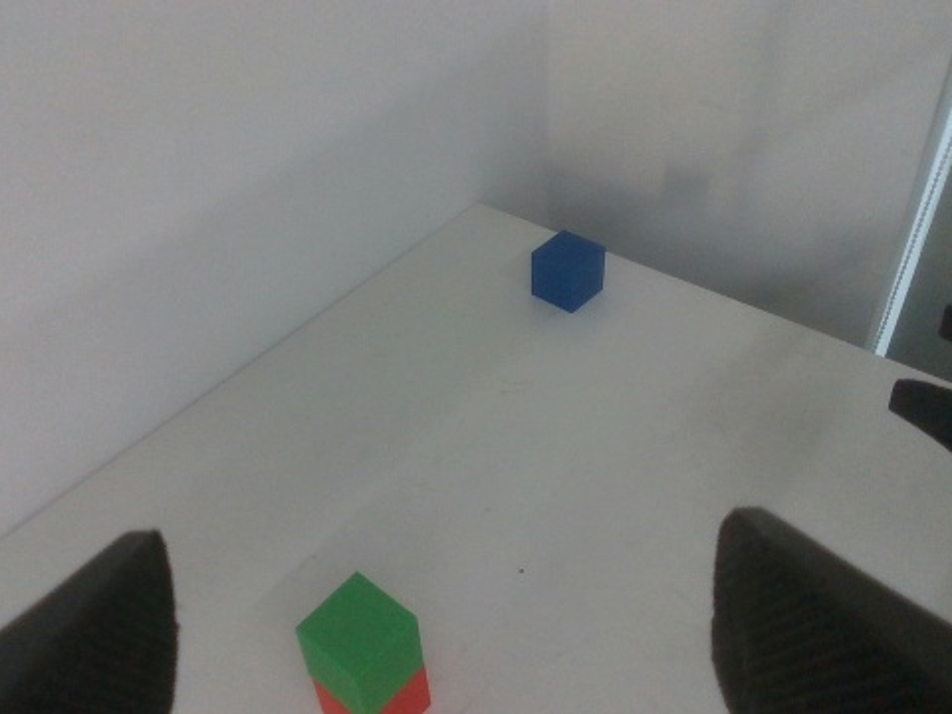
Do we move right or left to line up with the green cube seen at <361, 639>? left
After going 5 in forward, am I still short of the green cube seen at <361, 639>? yes
